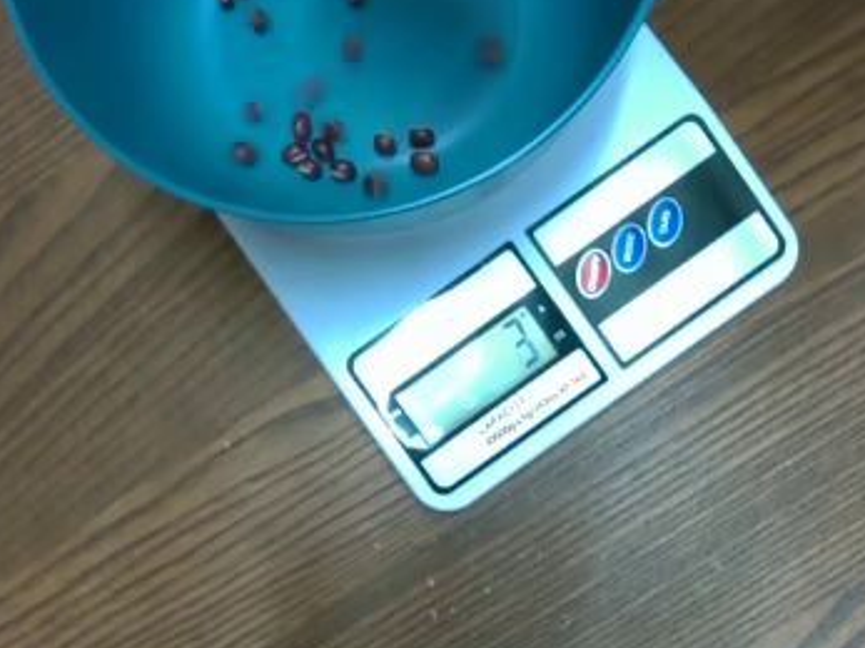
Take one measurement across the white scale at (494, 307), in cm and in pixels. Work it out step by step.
Physical span ≈ 15.1 cm
Edge pixels: (330, 372), (709, 109)
Span in pixels = √((709 − 330)² + (372 − 109)²) = 461 px
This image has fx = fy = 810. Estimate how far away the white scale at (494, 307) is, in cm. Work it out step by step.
Distance from the camera = focal length × physical span ÷ span in pixels = 810 × 15.1 ÷ 461 = 26.5 cm
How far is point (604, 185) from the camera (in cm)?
26.3
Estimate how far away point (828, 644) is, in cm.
27.2
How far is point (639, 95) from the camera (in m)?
0.263
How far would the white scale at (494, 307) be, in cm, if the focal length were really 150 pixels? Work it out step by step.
Distance from the camera = focal length × physical span ÷ span in pixels = 150 × 15.1 ÷ 461 = 4.9 cm
